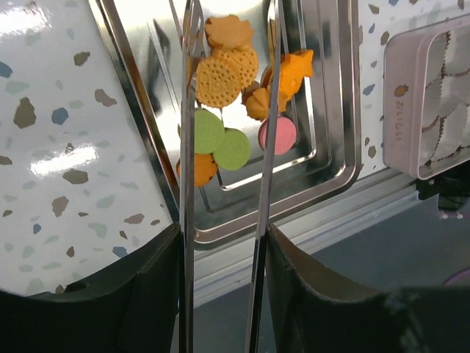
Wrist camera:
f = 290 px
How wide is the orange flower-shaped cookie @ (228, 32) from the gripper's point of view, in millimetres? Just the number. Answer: 31
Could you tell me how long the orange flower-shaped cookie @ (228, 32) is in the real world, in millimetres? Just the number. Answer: 43
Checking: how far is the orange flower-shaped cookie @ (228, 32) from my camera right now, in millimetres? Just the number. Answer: 257
